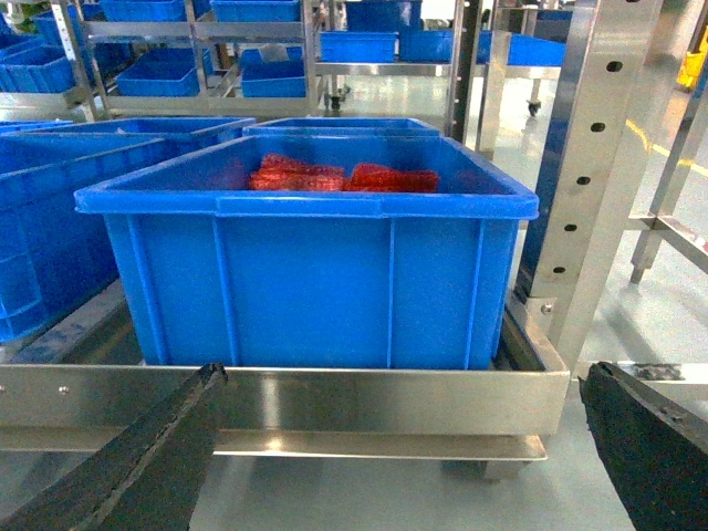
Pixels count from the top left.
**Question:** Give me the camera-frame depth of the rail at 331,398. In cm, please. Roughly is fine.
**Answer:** 38 centimetres.

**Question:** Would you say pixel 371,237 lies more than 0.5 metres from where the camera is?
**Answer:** No.

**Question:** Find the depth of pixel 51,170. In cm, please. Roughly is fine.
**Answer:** 48 centimetres.

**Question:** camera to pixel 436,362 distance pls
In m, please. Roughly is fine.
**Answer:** 0.39 metres.

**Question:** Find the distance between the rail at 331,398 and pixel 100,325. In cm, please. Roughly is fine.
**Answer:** 25 centimetres.

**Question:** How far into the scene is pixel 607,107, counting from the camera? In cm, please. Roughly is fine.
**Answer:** 38 centimetres.

